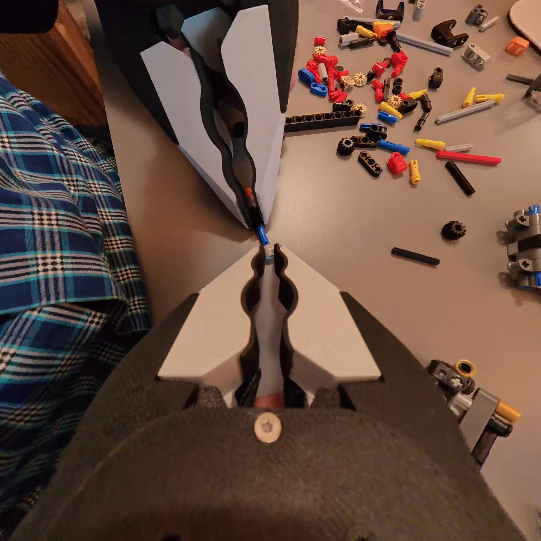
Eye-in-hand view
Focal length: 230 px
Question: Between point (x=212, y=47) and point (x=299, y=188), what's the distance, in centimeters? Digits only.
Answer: 9.4

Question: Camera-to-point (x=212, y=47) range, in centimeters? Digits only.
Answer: 12.4

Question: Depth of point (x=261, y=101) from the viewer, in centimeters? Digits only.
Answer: 11.7

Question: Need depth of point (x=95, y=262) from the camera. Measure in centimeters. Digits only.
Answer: 9.8

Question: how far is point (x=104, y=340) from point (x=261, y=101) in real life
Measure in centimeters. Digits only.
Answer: 14.5

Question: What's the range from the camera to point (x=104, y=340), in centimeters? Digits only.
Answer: 11.3

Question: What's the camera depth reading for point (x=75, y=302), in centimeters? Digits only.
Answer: 8.9

